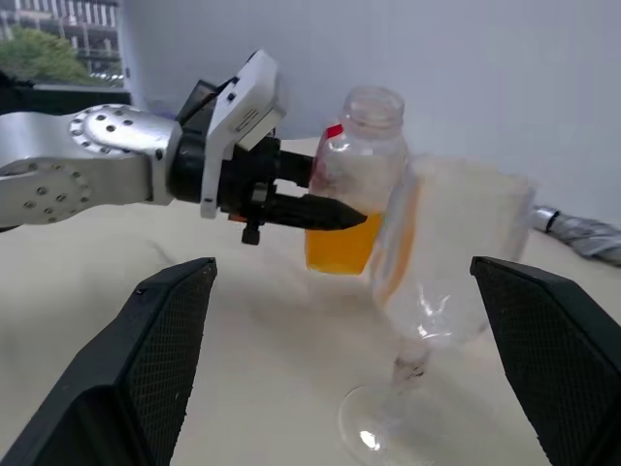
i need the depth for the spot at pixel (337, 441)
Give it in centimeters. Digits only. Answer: 23.8
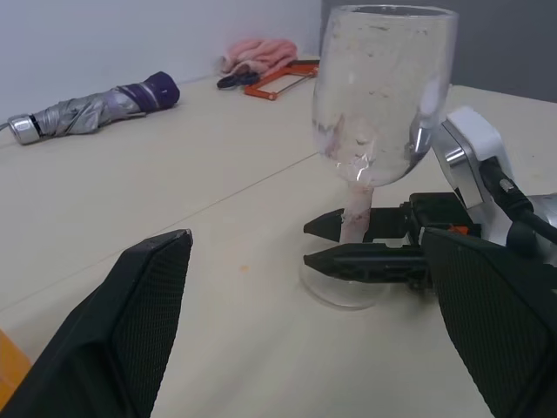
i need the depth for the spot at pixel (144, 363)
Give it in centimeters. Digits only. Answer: 6.8
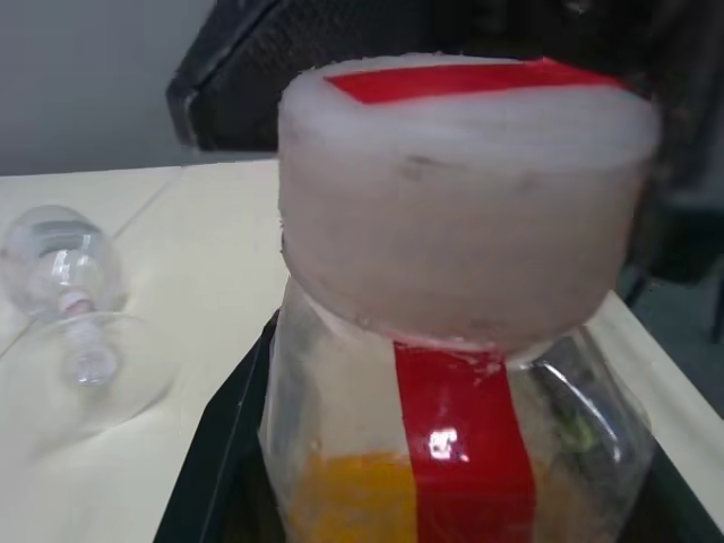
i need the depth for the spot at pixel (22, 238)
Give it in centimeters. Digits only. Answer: 29.0
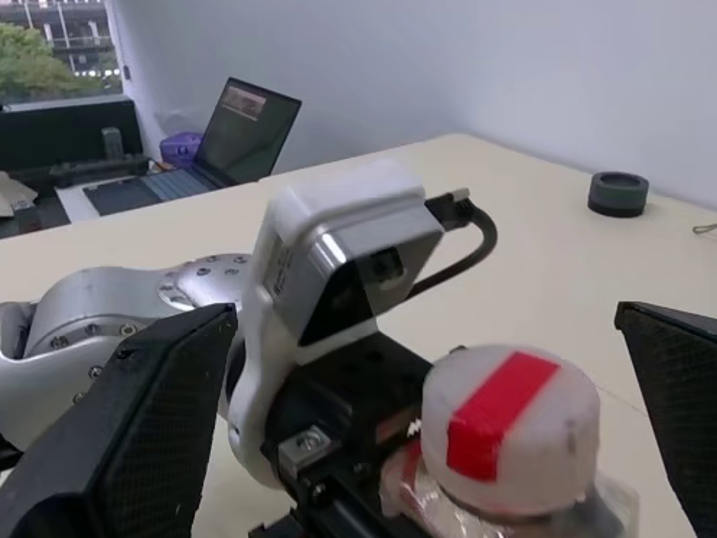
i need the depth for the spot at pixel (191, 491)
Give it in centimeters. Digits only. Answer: 8.0
